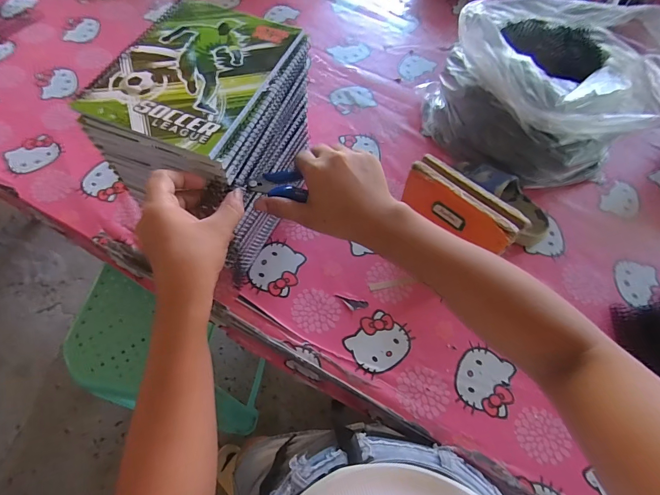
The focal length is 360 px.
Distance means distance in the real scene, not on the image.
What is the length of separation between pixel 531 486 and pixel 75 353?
0.805 m

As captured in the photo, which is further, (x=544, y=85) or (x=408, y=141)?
(x=408, y=141)

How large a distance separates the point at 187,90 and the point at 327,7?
0.598 meters

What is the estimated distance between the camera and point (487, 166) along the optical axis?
0.560 m

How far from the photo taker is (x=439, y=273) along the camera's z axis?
324 millimetres

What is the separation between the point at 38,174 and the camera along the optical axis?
0.564 meters

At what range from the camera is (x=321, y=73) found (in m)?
0.695

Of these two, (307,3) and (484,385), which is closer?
(484,385)

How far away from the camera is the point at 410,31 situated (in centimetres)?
76.1

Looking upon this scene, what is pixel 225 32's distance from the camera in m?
0.387

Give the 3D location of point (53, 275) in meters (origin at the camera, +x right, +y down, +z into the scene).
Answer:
(-1.069, 0.113, 1.380)

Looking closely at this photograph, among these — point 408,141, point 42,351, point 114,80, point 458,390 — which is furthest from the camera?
point 42,351

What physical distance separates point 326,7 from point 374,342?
72.4 centimetres

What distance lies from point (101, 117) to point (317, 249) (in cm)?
29.4

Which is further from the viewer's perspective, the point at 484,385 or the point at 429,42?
the point at 429,42

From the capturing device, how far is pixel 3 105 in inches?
24.95

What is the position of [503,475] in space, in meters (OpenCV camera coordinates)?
(0.200, 0.263, 0.390)

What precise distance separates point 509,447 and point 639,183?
0.528 meters

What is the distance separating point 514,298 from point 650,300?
0.350 m

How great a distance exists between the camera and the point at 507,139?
1.817 feet

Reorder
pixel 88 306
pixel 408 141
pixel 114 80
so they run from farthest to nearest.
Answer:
pixel 88 306 → pixel 408 141 → pixel 114 80

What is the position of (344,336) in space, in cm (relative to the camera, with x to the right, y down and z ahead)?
(2.0, 12.0, 46.4)

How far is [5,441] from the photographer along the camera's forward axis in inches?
44.05
